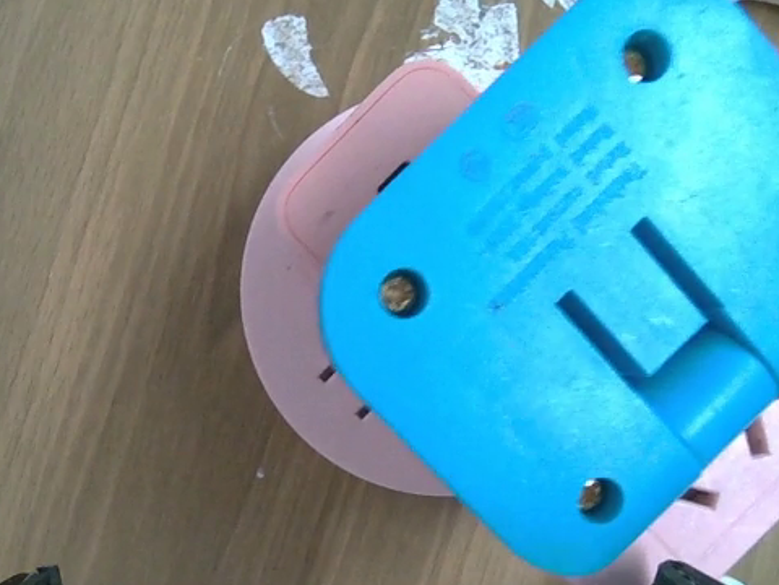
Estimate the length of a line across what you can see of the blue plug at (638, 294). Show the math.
Physical span ≈ 5.2 cm
Endpoints: (464, 114), (755, 415)
Span in the image = √((755 - 464)² + (415 - 114)²) = 419 px
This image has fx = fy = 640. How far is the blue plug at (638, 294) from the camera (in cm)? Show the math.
Depth = focal length × physical span / span in the image = 640 × 5.2 / 419 = 7.9 cm
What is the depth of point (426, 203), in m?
0.077
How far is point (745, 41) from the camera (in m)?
0.075
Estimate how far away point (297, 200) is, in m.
0.112
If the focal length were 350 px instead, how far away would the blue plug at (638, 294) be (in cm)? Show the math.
Depth = focal length × physical span / span in the image = 350 × 5.2 / 419 = 4.3 cm
